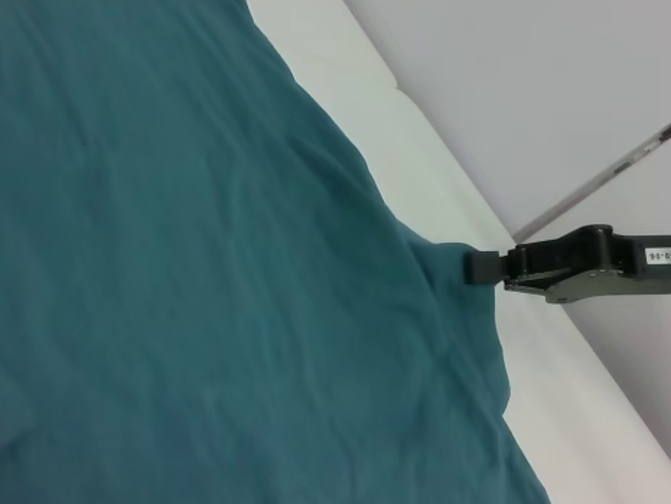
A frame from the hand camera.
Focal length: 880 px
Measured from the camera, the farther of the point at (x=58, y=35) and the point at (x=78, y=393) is the point at (x=58, y=35).
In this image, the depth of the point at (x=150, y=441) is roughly 281mm.
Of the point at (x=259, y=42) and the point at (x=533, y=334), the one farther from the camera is the point at (x=533, y=334).
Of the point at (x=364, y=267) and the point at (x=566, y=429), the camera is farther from the point at (x=566, y=429).
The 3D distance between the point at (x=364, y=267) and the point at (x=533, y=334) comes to 255mm.
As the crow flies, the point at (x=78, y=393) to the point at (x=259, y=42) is 367mm.
